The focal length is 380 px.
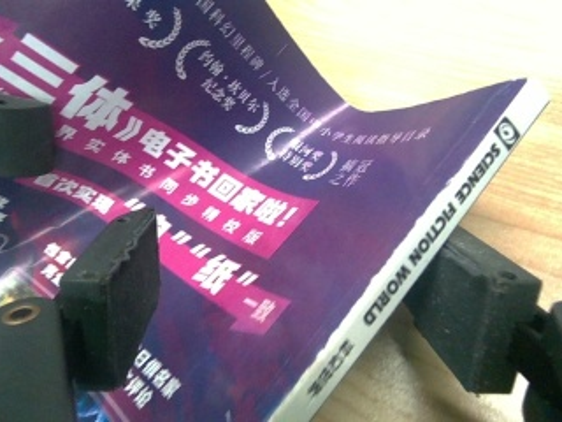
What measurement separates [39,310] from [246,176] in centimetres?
7.9

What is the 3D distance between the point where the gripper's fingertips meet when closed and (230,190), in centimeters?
2.3

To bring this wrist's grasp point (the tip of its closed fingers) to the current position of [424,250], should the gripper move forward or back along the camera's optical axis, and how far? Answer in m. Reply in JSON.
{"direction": "back", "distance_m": 0.038}

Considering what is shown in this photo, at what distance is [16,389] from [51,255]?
0.272ft

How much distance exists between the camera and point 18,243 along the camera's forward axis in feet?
0.383

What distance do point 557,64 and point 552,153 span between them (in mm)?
40

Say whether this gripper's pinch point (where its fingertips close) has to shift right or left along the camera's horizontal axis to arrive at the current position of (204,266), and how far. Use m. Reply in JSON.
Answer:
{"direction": "left", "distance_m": 0.020}

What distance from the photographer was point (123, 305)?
0.219 ft

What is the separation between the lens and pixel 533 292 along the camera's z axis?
6.6 cm

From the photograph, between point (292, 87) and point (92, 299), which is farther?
point (292, 87)

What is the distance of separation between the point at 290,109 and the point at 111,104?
0.191 ft

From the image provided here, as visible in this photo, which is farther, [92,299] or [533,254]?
[533,254]

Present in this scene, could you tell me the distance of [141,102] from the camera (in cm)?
11.5

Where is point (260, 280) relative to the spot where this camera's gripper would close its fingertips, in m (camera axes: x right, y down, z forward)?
(-0.003, 0.009, -0.016)

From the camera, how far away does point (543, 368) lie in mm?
62

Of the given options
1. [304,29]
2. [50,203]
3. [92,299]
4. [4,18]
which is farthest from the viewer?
[304,29]

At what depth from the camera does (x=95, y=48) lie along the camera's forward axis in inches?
4.05

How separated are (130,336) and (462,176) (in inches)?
2.78

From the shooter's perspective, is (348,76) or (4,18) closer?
(4,18)

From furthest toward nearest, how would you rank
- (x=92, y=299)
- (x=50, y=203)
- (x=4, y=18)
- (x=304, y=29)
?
(x=304, y=29) > (x=50, y=203) > (x=4, y=18) > (x=92, y=299)

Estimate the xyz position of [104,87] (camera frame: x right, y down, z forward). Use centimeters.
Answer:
(-5.3, -3.7, 10.9)

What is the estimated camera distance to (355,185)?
100 millimetres

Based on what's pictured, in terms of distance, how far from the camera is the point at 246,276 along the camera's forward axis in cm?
10.0

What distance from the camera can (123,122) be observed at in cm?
11.6

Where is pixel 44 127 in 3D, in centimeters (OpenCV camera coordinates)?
(-6.6, -2.4, 10.1)

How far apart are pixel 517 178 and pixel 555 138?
19 millimetres

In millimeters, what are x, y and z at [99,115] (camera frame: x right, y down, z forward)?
(-56, -29, 112)
